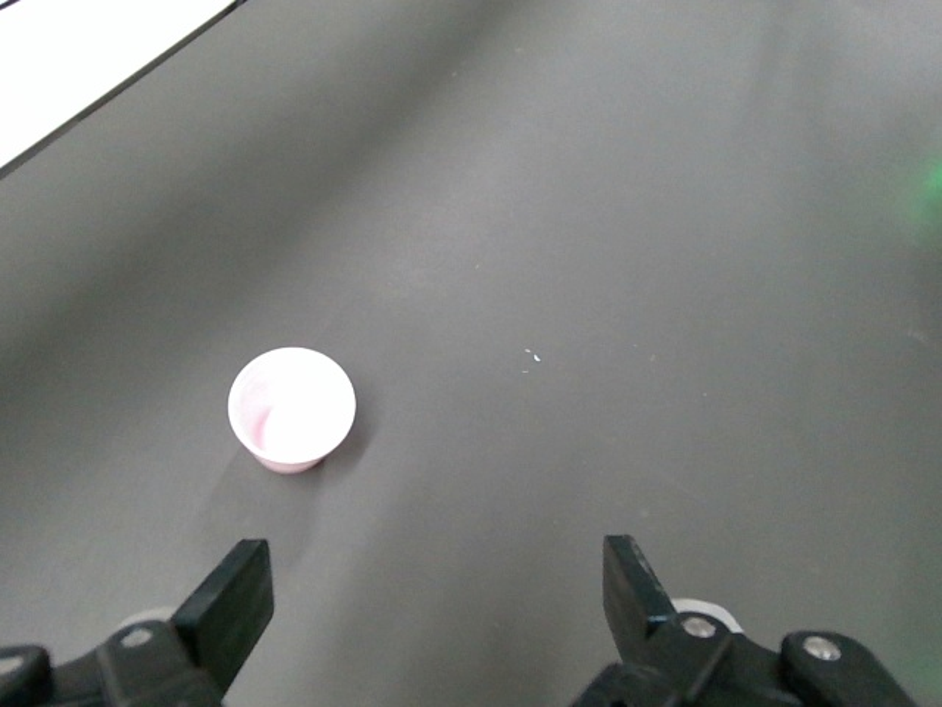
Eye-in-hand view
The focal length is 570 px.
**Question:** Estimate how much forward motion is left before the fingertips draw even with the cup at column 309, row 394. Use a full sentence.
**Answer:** Depth-wise, along the approach, the cup at column 309, row 394 lies in front of the fingers by 23.3 cm.

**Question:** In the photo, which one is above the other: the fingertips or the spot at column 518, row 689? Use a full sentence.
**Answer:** The fingertips appear above the spot at column 518, row 689 in the photo.

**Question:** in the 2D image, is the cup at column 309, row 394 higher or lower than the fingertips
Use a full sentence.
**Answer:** In the 2D image, the cup at column 309, row 394 appears higher than the fingertips.

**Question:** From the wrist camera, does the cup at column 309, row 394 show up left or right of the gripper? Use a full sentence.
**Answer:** To reach the cup at column 309, row 394, the hand has to go left.

